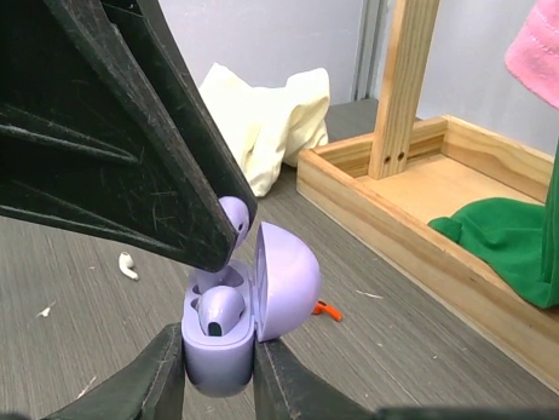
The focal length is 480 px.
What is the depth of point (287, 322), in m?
0.124
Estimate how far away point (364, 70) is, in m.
0.847
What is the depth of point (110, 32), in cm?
11.1
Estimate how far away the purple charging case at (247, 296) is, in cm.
13.3
